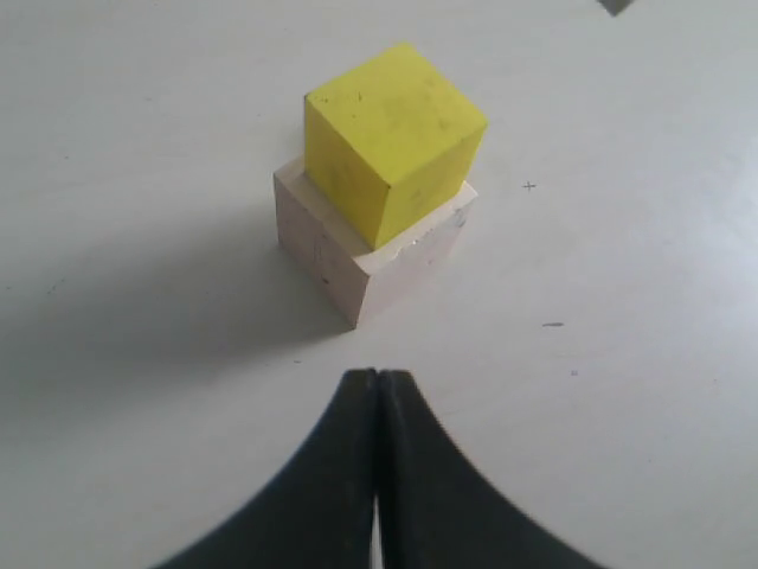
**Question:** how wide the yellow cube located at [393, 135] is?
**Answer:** Roughly 80 mm.

